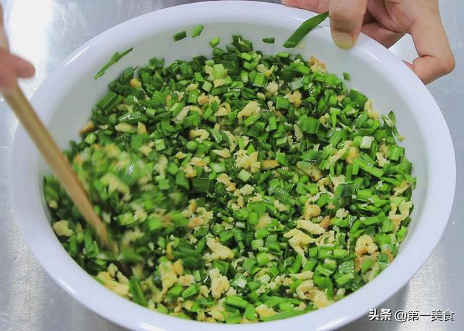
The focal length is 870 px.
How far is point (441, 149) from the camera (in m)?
0.55
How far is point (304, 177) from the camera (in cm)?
59.4
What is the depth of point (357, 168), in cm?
58.4
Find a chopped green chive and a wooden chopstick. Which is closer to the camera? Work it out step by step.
Chopped green chive: at (304, 30), depth ≈ 60.6 cm
Wooden chopstick: at (57, 161), depth ≈ 49.5 cm
Compare the depths: 49.5 < 60.6
Closer: wooden chopstick
